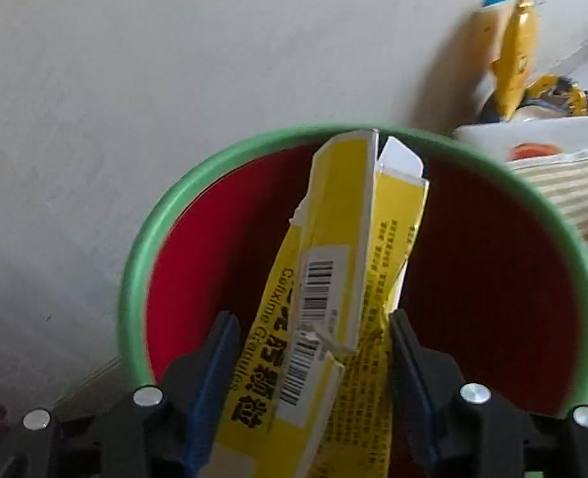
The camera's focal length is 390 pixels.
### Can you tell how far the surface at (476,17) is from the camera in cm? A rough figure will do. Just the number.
54

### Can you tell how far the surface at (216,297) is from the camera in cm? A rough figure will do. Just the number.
27

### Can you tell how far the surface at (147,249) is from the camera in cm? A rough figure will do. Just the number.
19

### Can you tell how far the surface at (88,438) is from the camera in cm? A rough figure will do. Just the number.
7

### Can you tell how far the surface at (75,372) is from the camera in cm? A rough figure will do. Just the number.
51

